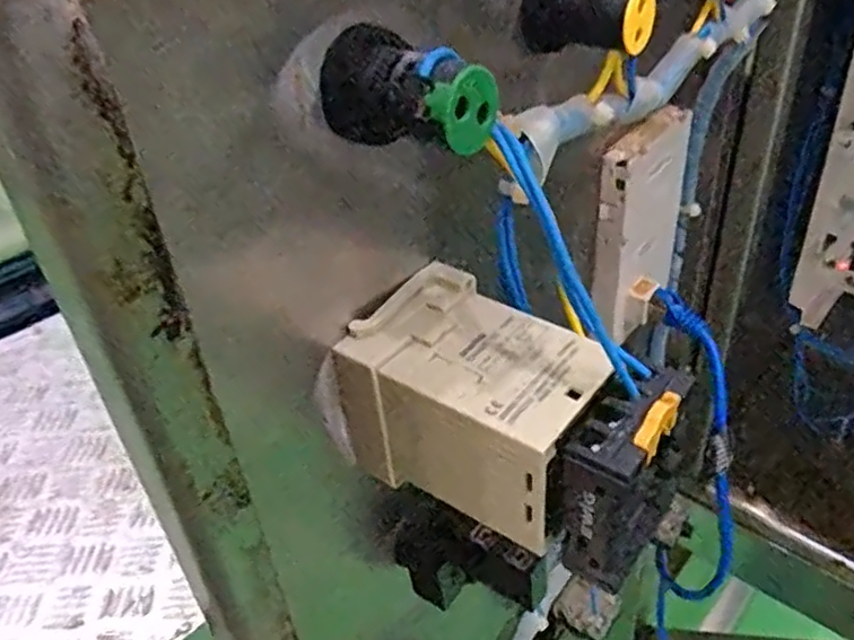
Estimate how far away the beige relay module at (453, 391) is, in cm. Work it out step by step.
Edge pixels: (330, 348), (556, 452)
Real span ≈ 7.5 cm
Span in pixels = √((556 − 330)² + (452 − 348)²) = 249 px
Focal length ≈ 730 px
Depth = focal length × real span / span in pixels = 730 × 7.5 / 249 = 22.0 cm
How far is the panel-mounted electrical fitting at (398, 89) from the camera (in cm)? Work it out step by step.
Edge pixels: (320, 67), (493, 127)
Real span ≈ 4.4 cm
Span in pixels = √((493 − 320)² + (127 − 67)²) = 183 px
Depth = focal length × real span / span in pixels = 730 × 4.4 / 183 = 17.6 cm
